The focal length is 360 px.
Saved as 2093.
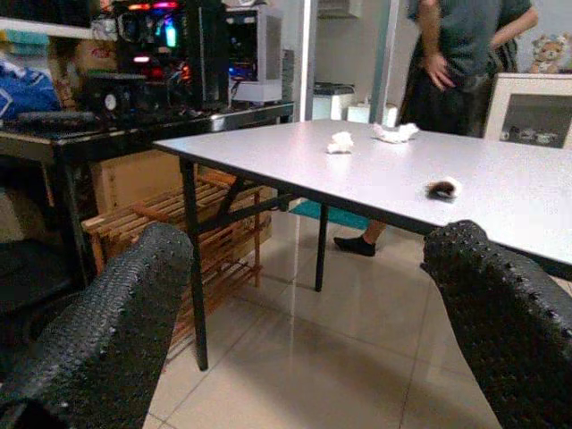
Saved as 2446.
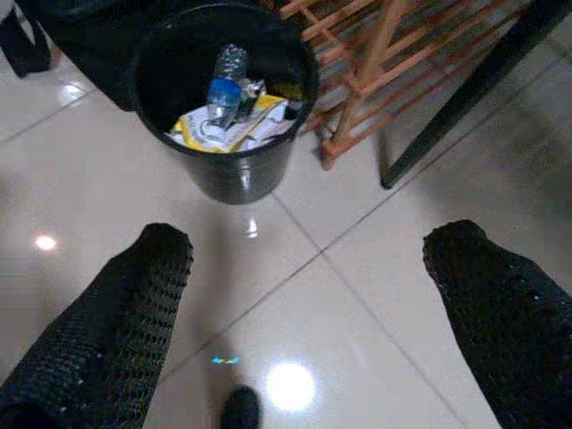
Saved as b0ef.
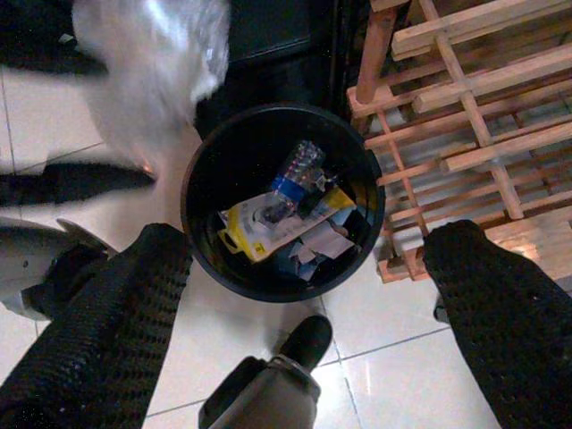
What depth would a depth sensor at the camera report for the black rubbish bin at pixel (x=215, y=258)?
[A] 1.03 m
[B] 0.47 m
B
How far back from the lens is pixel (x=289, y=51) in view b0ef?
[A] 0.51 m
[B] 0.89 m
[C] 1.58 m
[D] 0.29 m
A
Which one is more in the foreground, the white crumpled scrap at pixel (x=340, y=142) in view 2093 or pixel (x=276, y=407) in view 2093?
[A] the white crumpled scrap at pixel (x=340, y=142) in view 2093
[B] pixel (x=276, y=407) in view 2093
A
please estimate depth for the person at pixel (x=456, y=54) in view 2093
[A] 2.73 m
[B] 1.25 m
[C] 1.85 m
B
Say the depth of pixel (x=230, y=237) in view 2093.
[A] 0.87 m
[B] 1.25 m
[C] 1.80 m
B
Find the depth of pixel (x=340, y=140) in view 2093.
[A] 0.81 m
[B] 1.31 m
A
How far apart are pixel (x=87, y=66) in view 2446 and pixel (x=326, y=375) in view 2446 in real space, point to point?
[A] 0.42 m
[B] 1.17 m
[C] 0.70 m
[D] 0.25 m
C
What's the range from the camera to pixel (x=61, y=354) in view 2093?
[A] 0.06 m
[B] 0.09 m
A
